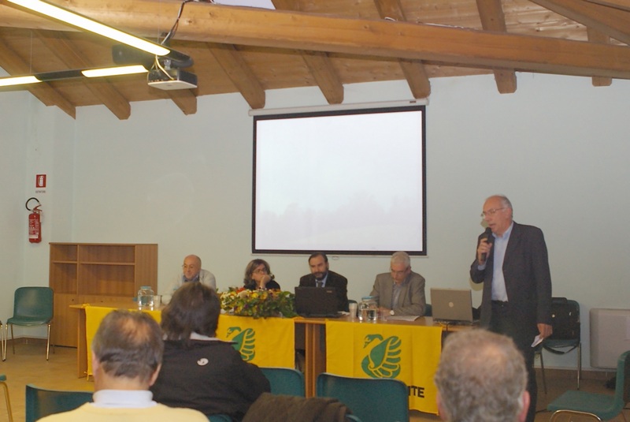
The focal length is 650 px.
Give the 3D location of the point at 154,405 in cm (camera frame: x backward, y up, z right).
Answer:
(-188, -57, -47)

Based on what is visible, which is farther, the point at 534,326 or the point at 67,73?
the point at 67,73

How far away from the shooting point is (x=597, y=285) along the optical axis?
6961mm

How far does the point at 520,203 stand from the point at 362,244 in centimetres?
188

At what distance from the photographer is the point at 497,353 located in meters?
1.48

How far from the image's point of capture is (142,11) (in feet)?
17.5

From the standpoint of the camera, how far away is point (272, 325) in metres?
5.66

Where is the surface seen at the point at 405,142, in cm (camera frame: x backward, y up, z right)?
(-766, 81, 107)

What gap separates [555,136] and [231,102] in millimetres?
4078

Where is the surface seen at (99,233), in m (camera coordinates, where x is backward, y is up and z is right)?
(-9.27, -0.33, -3.09)

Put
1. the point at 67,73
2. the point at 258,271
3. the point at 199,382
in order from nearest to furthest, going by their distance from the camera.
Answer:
1. the point at 199,382
2. the point at 67,73
3. the point at 258,271

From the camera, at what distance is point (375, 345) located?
5367 millimetres

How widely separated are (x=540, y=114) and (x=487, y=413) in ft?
20.7

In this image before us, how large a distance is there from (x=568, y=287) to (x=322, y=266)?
2.77m

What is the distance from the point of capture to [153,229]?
8938 millimetres

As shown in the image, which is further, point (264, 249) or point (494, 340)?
point (264, 249)

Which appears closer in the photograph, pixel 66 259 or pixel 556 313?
pixel 556 313

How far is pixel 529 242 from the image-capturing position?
4340 mm

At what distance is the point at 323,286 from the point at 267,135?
2768 millimetres

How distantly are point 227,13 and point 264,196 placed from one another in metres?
3.33

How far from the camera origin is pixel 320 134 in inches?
318

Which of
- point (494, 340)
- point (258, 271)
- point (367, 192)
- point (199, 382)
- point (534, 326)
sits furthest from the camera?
point (367, 192)

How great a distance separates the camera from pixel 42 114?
927cm
